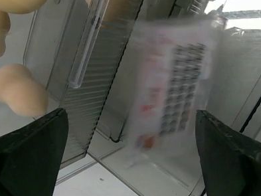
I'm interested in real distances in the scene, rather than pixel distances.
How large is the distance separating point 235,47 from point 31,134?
0.220 m

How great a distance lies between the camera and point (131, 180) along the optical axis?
34.0cm

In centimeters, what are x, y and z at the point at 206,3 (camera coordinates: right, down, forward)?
(8.0, -9.9, 26.6)

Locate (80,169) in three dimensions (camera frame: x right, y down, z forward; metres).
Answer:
(-0.074, 0.107, 0.396)

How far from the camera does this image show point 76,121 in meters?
0.202

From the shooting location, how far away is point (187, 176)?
29.9cm

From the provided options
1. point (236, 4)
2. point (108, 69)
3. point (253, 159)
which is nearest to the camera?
point (253, 159)

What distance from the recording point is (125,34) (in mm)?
197

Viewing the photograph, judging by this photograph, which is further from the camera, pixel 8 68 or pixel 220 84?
pixel 220 84

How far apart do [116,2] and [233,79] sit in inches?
6.04

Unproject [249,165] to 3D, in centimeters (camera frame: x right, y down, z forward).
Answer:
(3.4, 2.0, 7.5)

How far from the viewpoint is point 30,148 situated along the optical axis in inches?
4.07

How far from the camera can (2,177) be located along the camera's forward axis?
0.084m

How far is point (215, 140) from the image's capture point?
10.8cm

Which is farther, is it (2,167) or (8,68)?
(8,68)

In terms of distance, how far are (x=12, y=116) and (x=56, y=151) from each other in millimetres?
144

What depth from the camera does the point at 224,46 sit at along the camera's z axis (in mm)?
263

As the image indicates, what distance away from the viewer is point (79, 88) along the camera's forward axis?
0.601 ft

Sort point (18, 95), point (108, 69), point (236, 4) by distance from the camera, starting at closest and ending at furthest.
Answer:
point (108, 69) → point (18, 95) → point (236, 4)

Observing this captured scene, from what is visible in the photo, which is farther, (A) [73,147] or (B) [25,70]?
(B) [25,70]

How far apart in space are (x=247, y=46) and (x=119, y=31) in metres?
0.137

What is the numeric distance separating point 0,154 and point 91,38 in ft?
0.306

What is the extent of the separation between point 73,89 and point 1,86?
3.58 inches
